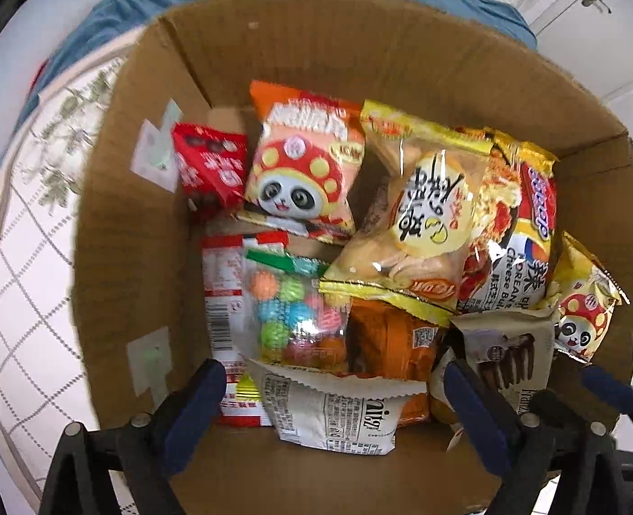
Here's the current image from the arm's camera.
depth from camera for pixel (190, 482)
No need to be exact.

11 centimetres

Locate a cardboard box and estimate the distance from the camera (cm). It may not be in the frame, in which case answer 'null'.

(141, 263), 13 centimetres

